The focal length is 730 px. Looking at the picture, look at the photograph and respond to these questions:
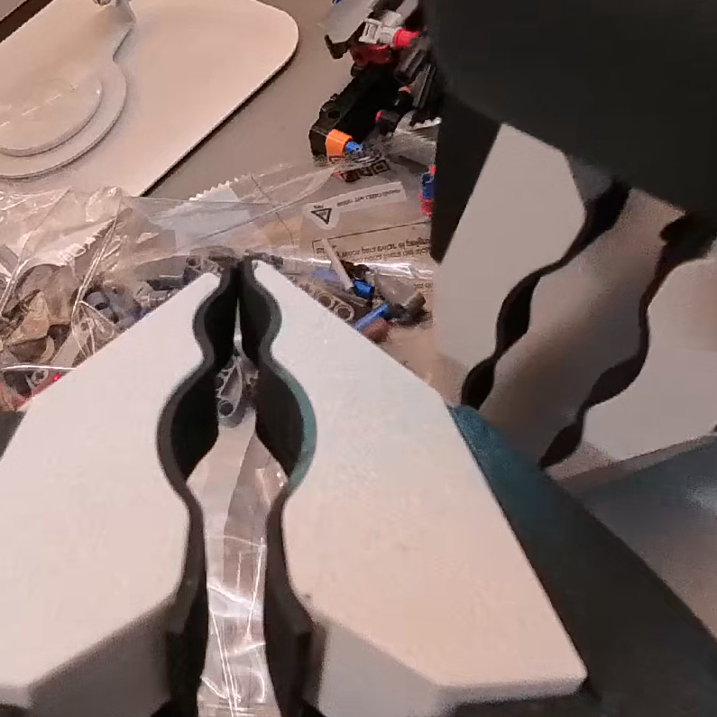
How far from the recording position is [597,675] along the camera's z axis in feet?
0.23

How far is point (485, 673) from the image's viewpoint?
0.07 metres

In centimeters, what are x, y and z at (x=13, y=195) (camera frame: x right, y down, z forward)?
(-16.3, -7.7, 31.7)

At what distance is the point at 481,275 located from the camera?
17.9cm

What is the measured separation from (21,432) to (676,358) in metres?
0.13

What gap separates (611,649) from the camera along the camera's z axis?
0.233 ft

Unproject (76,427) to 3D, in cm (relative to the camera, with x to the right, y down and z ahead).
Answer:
(-3.6, 0.9, 8.7)

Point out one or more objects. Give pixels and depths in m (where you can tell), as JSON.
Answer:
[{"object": "clear plastic bag", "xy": [87, 305]}, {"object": "partly built dark car", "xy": [378, 61]}, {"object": "white book stand", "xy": [124, 80], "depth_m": 0.340}]

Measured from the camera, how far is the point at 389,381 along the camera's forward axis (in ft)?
0.34

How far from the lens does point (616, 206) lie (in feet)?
0.56

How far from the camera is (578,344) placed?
9.72 inches

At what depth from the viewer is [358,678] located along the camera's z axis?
0.225 feet
